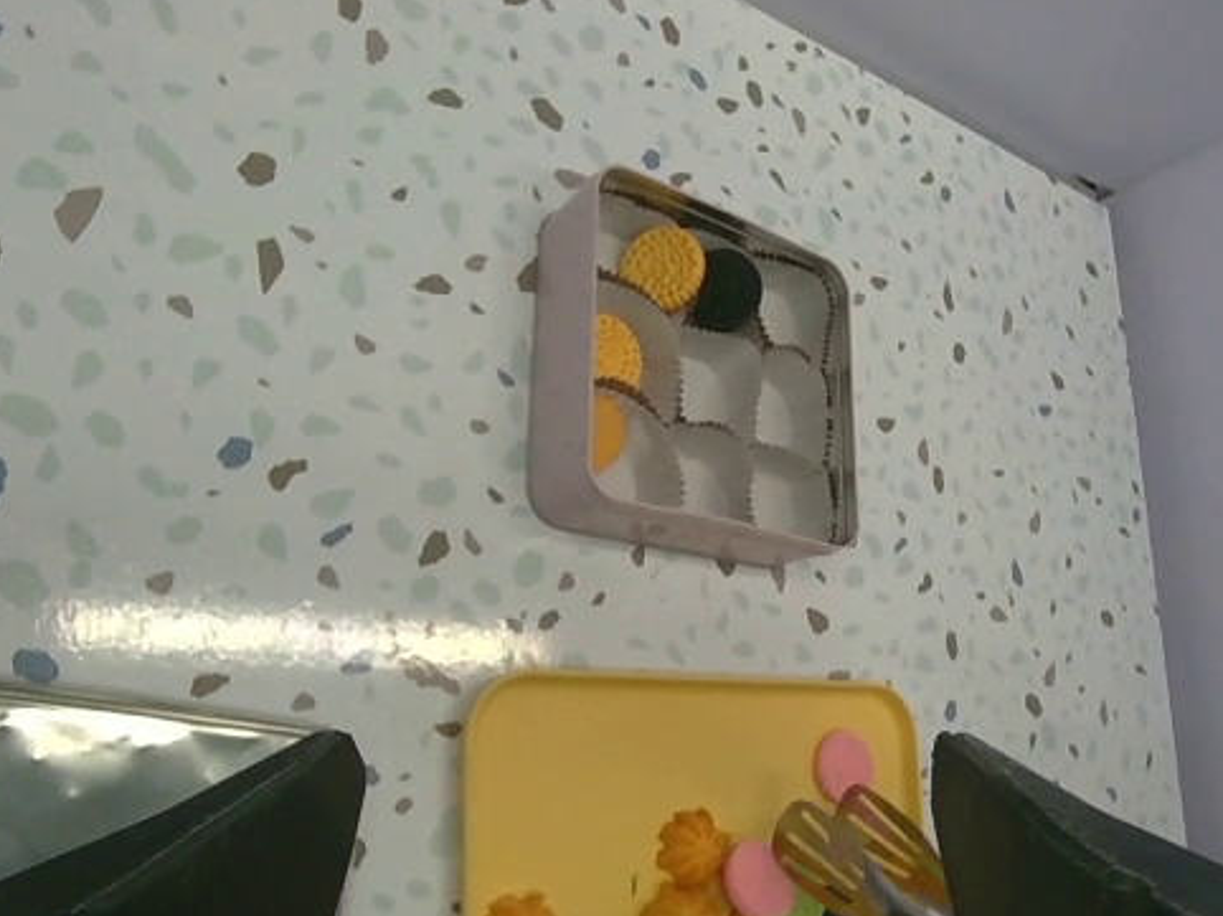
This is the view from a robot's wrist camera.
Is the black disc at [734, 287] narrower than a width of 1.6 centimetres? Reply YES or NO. NO
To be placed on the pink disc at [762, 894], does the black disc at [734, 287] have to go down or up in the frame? down
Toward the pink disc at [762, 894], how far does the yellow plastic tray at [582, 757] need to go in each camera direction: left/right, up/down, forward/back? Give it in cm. right by 9.1, down by 7.5, forward by 2.3
